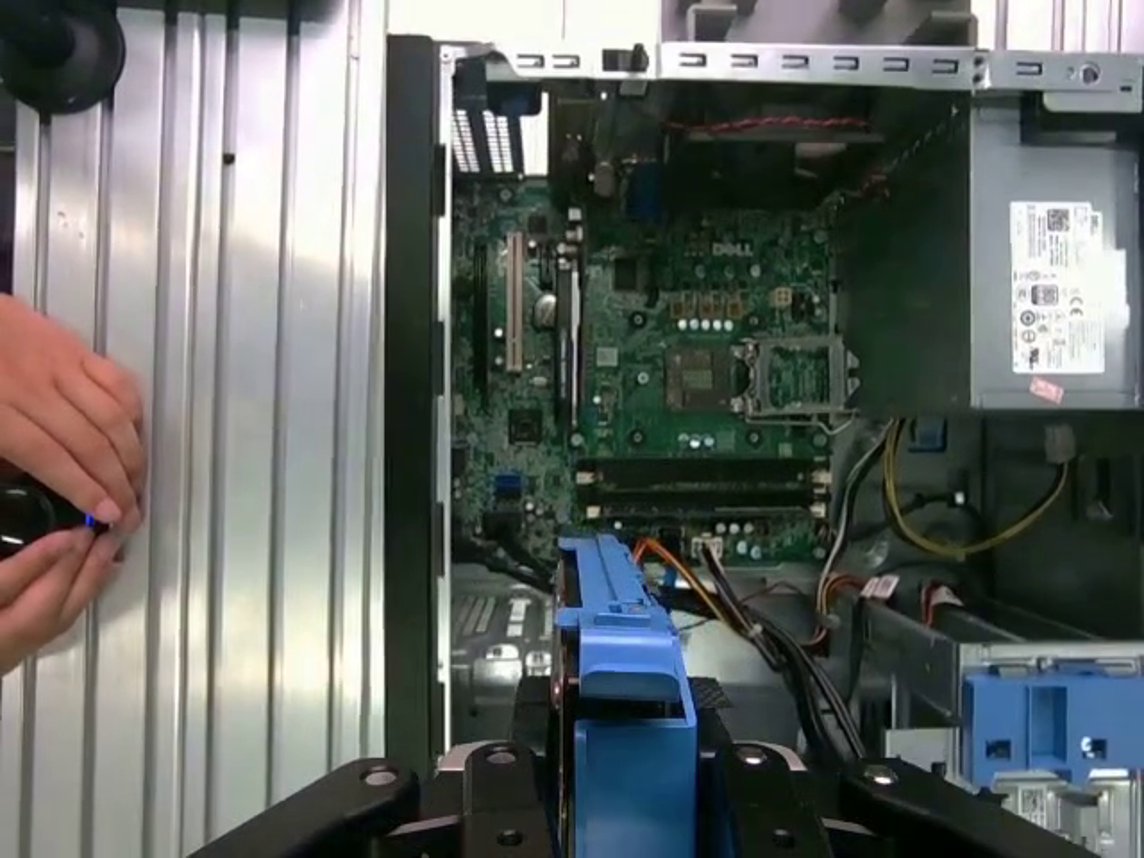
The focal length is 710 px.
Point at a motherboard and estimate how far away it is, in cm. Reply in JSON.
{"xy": [649, 370], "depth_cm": 45.3}
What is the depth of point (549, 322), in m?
0.445
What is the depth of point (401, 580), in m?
0.292
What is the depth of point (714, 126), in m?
0.310
